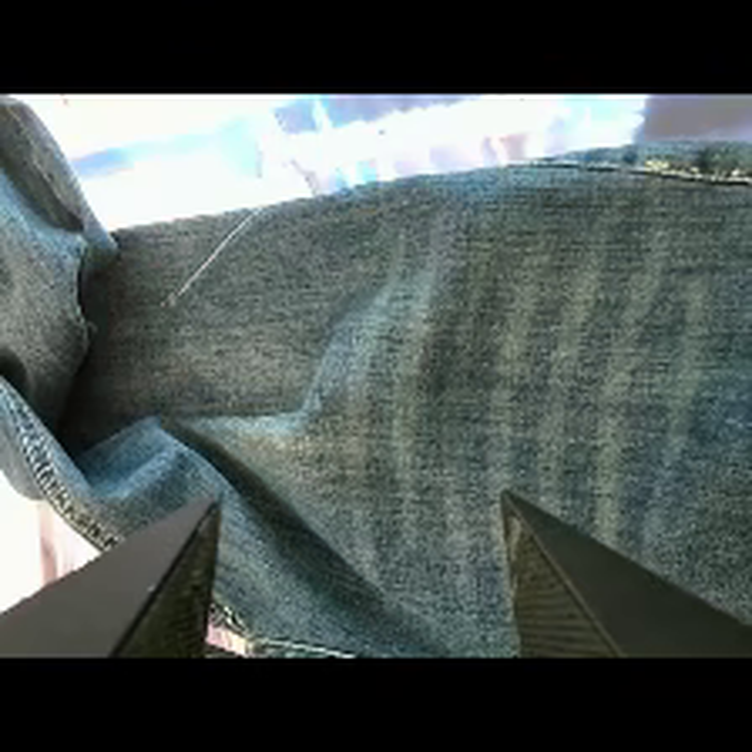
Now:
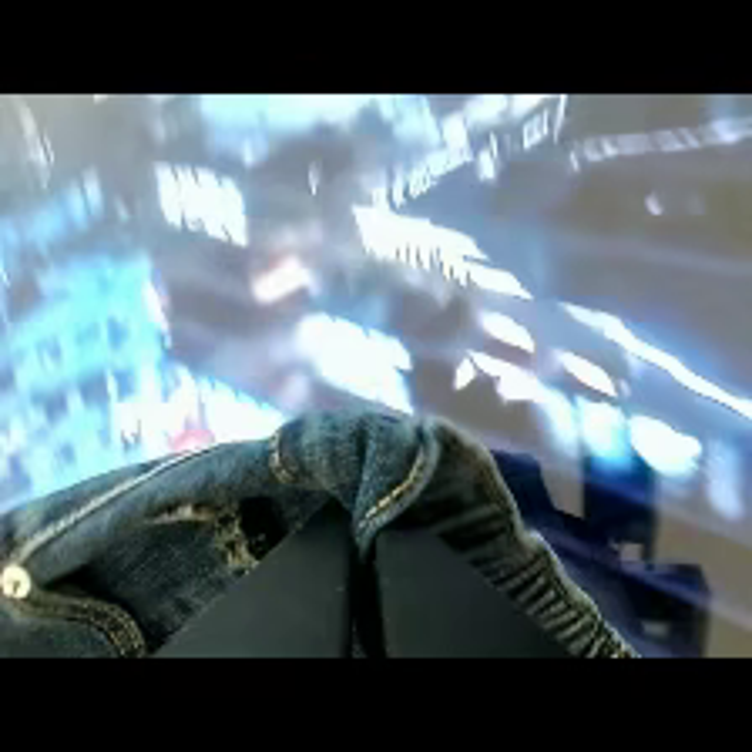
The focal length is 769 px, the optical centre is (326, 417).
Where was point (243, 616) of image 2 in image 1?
on the gripper
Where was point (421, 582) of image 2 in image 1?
on the gripper
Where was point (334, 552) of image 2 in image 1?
on the gripper
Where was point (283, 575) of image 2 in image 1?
on the gripper
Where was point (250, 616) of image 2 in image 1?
on the gripper
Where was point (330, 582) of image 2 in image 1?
on the gripper
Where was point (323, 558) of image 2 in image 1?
on the gripper
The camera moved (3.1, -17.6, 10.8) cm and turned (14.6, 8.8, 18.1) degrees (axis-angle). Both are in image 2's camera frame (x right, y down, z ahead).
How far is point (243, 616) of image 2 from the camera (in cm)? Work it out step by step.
In image 1: it moves with the camera, so can't triangulate
Estimated depth ≈ 10.9 cm
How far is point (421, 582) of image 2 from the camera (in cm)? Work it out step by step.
In image 1: it moves with the camera, so can't triangulate
Estimated depth ≈ 12.0 cm
